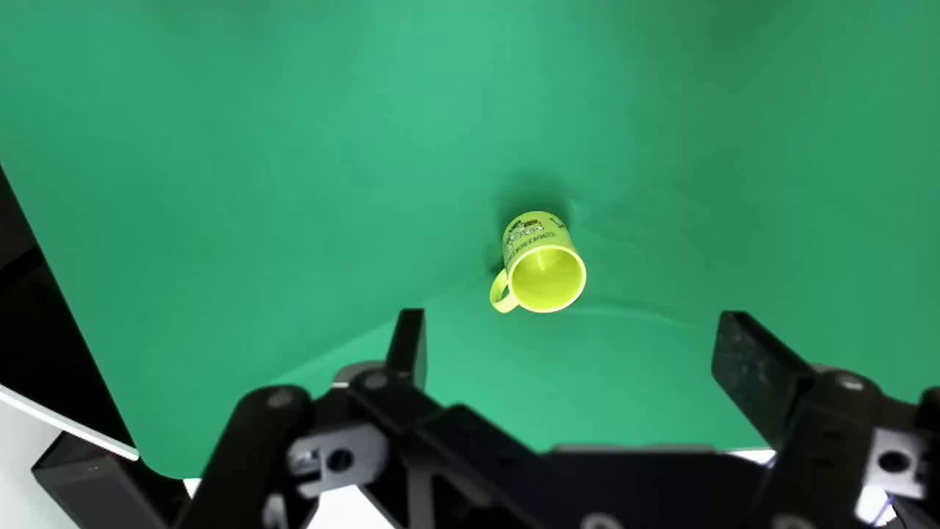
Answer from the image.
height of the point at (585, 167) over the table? Roughly 0 millimeters
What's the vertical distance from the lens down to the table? Roughly 605 millimeters
